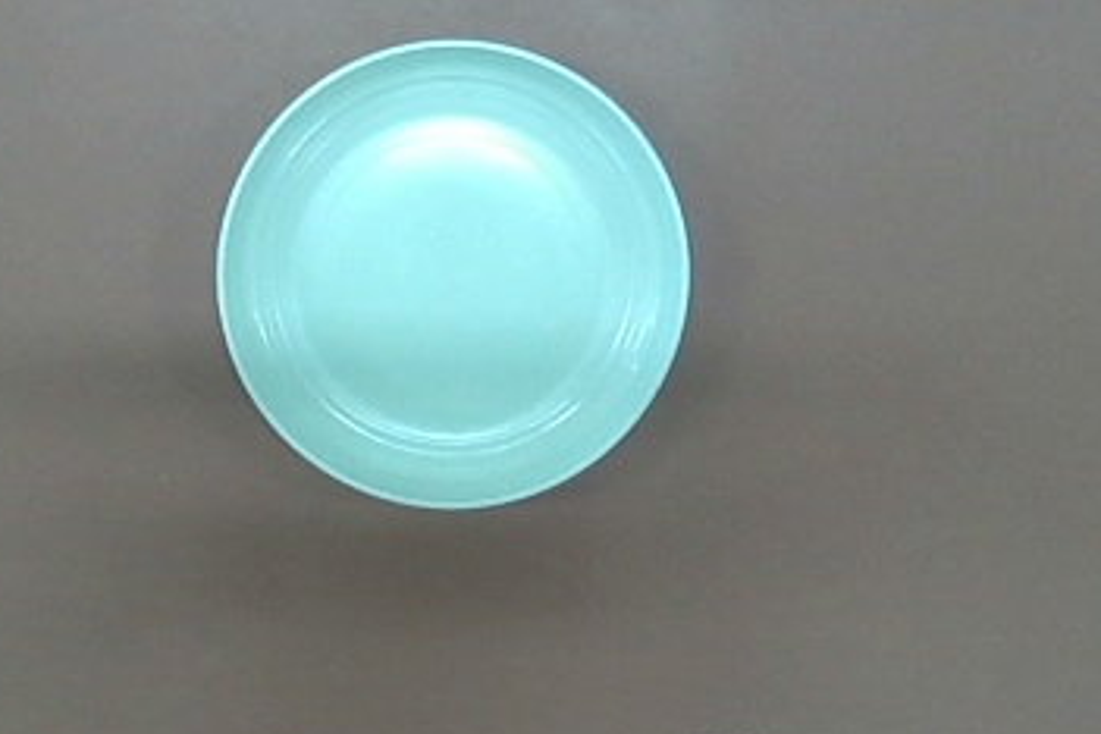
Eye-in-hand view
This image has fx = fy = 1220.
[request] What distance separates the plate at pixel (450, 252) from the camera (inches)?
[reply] 20.8
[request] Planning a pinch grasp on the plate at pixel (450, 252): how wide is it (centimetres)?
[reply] 19.8
